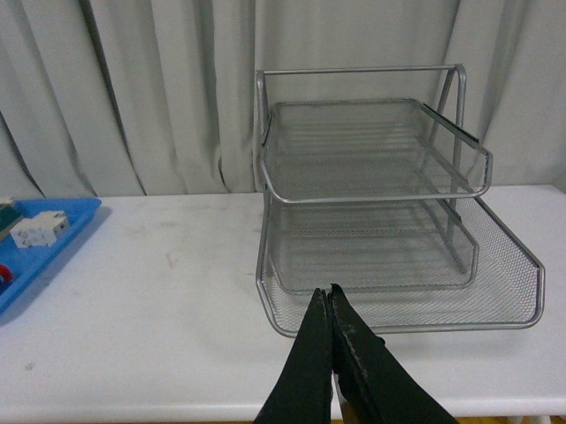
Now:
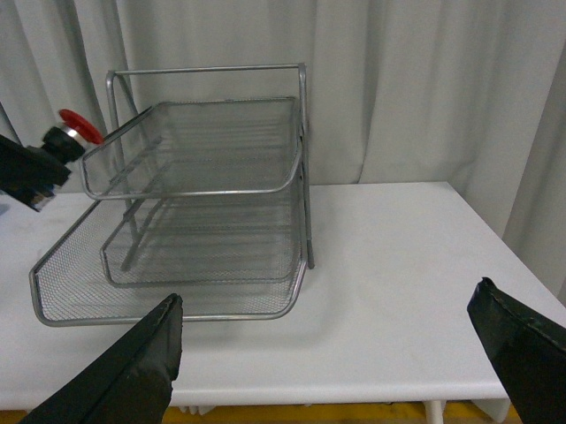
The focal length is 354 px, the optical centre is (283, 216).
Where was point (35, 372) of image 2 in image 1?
[31, 384]
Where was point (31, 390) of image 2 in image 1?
[26, 404]
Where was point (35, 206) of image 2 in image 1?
moved
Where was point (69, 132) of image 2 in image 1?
moved
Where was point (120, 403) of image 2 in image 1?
on the gripper
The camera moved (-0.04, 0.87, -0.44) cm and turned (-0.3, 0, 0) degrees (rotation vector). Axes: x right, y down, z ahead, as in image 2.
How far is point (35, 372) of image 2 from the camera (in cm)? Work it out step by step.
In image 1: (31, 384)
Lens distortion: small
With the camera's turn undone = (31, 384) rotated by (0.3, 0, 0) degrees = (32, 382)
Shift in y = 382 - 372 = 10 px
Pixels from centre = 382 - 216 = 166 px
Depth = (focal length * move down - pixels from centre * move ahead) / shift = (354 * 0.87 - 166 * (-0.44)) / 10 = (307.98 - (-73.04)) / 10 = 381.02 / 10 = 38.1 cm
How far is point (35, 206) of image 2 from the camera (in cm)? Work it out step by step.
In image 1: it moved, so can't triangulate
Estimated depth ~ 28.9 cm
